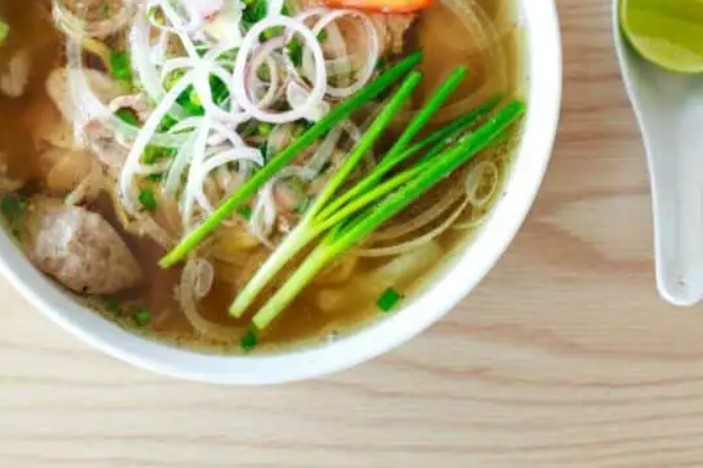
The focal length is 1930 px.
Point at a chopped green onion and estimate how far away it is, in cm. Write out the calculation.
Position in the image: (385, 208)
Endpoints: (251, 318), (523, 103)
Size in the image = √((523 − 251)² + (318 − 103)²) = 347 px
Physical size ≈ 10.8 cm
Distance = focal length × physical size / size in the image = 1930 × 10.8 / 347 = 60.1 cm
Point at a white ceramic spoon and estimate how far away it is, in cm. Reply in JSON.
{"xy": [678, 109], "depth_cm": 63.3}
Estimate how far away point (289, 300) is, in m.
0.609
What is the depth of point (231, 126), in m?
0.608
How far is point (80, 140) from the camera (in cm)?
62.0
